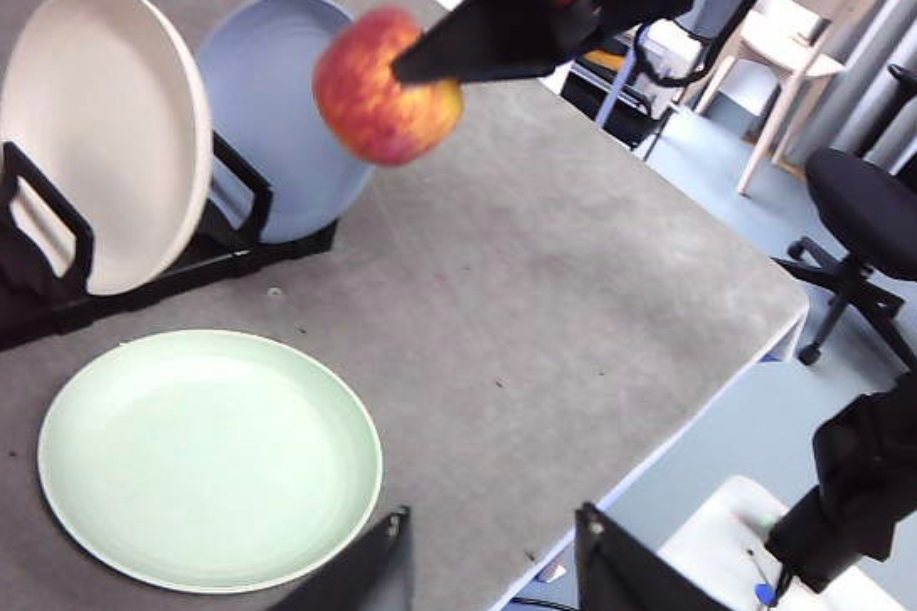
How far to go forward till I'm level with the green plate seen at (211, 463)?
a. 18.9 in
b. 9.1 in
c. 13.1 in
c
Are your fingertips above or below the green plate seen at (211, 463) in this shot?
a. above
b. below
b
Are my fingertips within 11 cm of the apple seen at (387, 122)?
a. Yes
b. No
b
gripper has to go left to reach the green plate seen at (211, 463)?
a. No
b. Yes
b
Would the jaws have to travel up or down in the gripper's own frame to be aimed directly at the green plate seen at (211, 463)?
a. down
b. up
a
